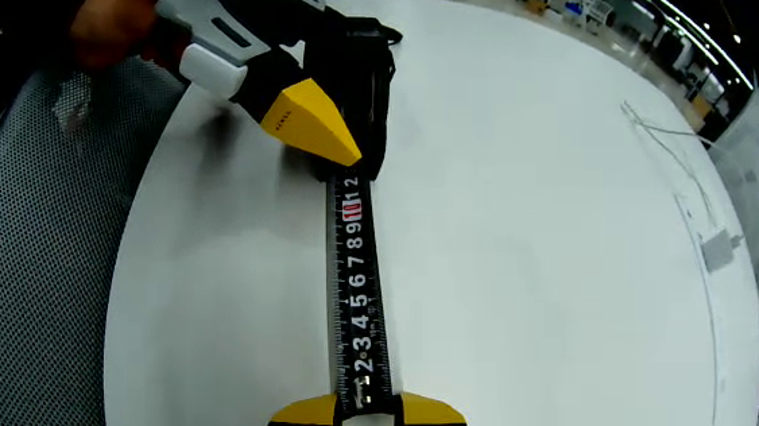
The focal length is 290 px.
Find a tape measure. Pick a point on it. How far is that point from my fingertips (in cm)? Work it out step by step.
Where the fingertips would meet: pixel (377, 382), depth: about 12.5 cm
Tape measure: pixel (363, 382), depth: about 10.7 cm
Forward = object depth - fingertip depth = 10.7 - 12.5 = -1.8 cm
Right of the fingertips: about -0.6 cm
Down from the fingertips: about -0.9 cm
Total distance = sqrt(forward^2 + right^2 + down^2) = sqrt((-1.8)^2 + (-0.6)^2 + (-0.9)^2) = 2.1 cm
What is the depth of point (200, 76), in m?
0.091
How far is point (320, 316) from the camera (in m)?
0.138
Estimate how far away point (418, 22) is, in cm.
27.8
